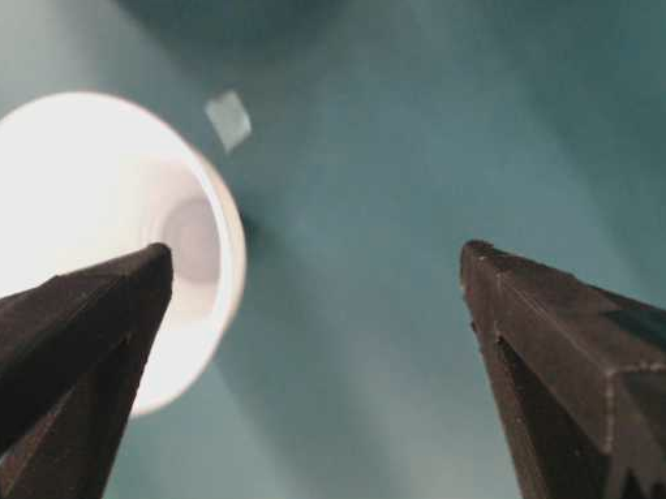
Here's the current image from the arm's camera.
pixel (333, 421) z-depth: 27.4 cm.
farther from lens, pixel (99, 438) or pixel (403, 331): Pixel (403, 331).
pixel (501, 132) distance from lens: 25.9 cm.
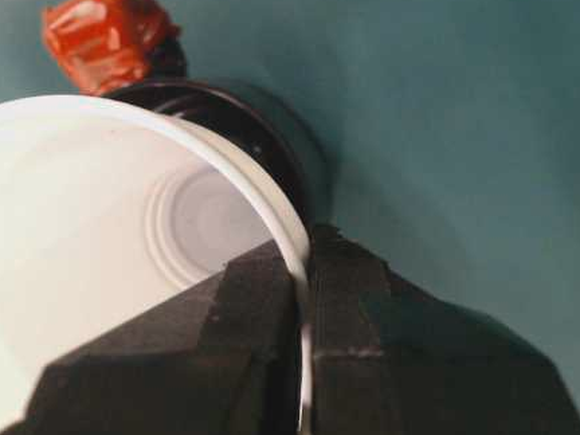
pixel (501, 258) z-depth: 26.6 cm.
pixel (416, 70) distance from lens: 26.1 cm.
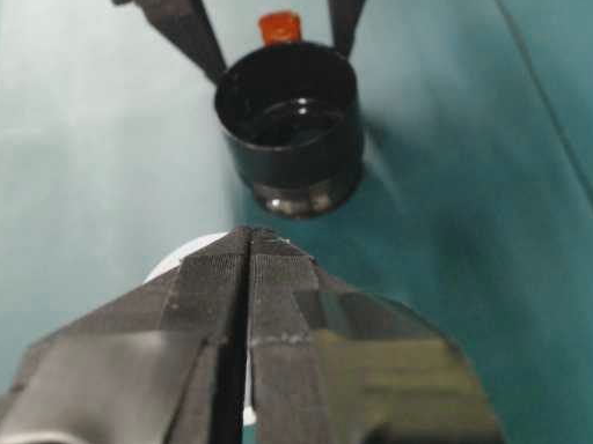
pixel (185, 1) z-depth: 32.1 cm.
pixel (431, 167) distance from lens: 39.5 cm.
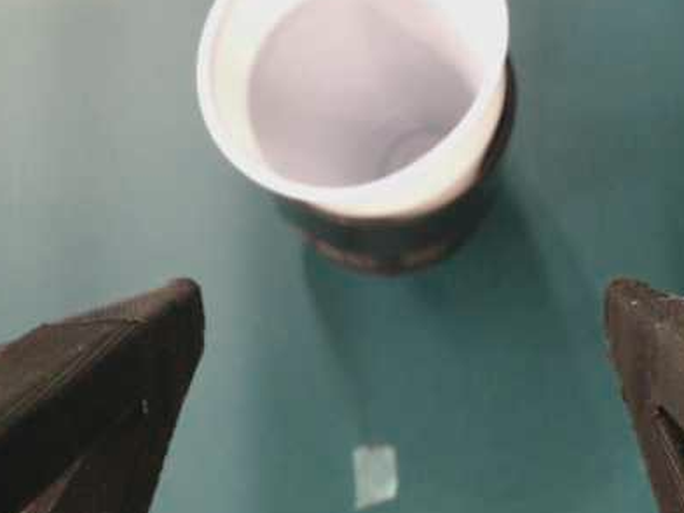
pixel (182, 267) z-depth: 34.5 cm.
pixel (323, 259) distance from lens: 34.2 cm.
